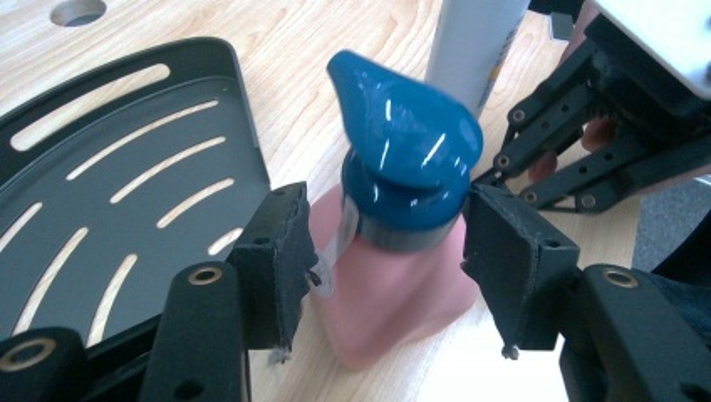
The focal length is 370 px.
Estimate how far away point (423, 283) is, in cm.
14.3
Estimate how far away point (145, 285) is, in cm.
21.2
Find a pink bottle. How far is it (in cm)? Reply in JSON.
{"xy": [394, 293], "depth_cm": 13.9}
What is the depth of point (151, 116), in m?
0.281
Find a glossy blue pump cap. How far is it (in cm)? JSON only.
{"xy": [403, 168], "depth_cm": 10.4}
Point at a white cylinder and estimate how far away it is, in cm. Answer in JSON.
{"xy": [475, 42], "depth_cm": 16.0}
